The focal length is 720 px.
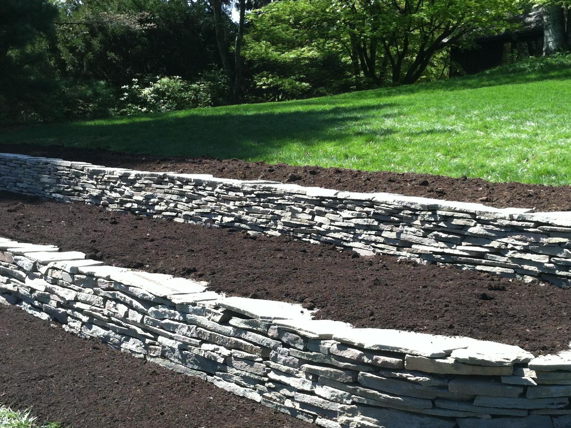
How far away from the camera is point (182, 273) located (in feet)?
17.7

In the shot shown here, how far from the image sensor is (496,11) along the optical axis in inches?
789

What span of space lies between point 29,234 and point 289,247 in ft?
8.95

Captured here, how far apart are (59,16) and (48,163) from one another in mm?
8166

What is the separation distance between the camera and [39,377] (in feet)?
13.9

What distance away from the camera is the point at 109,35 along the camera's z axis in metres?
20.7

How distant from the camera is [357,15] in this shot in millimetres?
21223

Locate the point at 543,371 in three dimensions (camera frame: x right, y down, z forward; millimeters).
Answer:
(1110, 680, 2999)

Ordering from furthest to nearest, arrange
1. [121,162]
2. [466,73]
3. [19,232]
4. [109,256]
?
[466,73] → [121,162] → [19,232] → [109,256]

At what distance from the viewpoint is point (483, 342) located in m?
3.18

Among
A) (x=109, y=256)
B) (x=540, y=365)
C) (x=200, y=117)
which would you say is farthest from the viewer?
(x=200, y=117)

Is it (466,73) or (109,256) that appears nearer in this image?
(109,256)

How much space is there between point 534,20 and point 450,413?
2414 cm

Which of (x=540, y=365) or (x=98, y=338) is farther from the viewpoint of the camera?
(x=98, y=338)

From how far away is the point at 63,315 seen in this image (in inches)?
199

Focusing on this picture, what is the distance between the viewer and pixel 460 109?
11528mm

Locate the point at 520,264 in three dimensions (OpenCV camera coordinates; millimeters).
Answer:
(1700, 362, 5063)

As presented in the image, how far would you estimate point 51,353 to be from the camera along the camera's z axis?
456cm

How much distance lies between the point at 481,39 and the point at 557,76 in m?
13.1

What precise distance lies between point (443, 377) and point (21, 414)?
2248 millimetres

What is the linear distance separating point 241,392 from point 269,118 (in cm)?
973

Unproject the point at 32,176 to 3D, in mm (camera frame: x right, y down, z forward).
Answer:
(-3425, -510, 10111)
